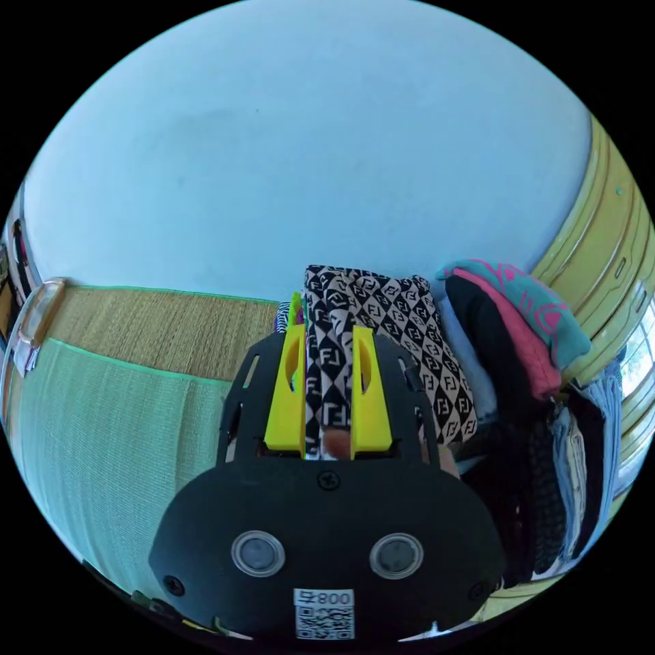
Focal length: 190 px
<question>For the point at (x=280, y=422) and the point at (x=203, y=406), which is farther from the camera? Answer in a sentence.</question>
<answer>It's the point at (x=203, y=406).</answer>
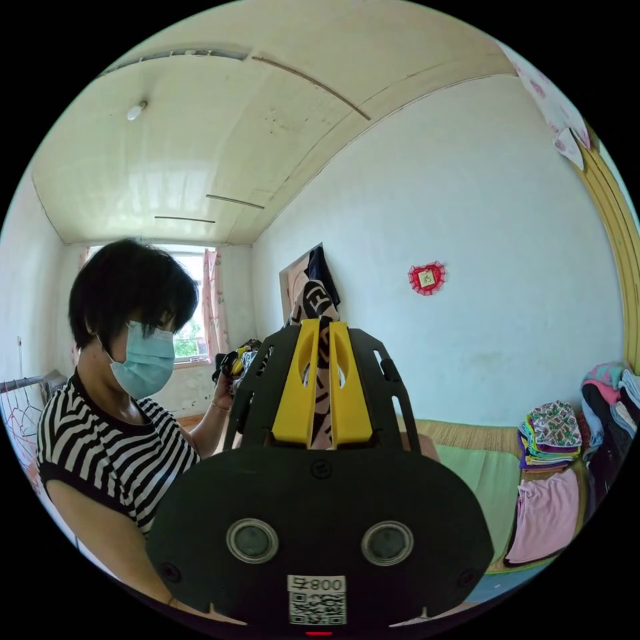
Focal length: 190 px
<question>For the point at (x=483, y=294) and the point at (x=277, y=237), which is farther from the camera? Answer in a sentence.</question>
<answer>It's the point at (x=277, y=237).</answer>
